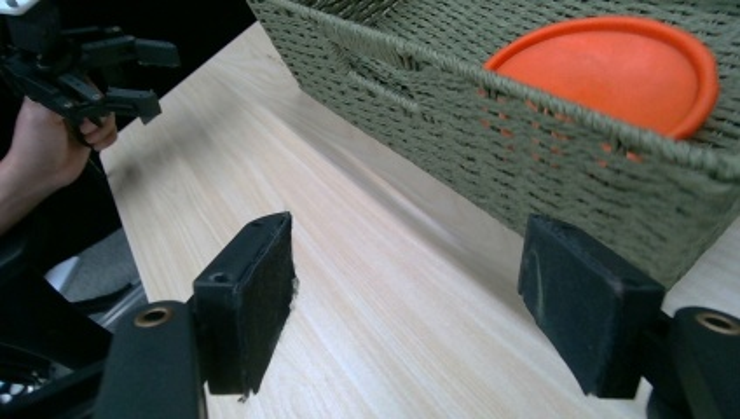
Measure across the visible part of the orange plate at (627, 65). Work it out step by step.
True span ~ 13.1 cm
Edges: (535, 31), (715, 99)
Span in the image = sqrt((715 - 535)**2 + (99 - 31)**2) = 192 px
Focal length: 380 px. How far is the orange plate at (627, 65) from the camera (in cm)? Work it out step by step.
Depth = focal length * true span / span in the image = 380 * 13.1 / 192 = 25.9 cm
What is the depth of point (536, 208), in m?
0.203
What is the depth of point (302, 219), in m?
0.324
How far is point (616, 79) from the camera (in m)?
0.260
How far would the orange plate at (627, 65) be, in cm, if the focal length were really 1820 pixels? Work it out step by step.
Depth = focal length * true span / span in the image = 1820 * 13.1 / 192 = 124.2 cm
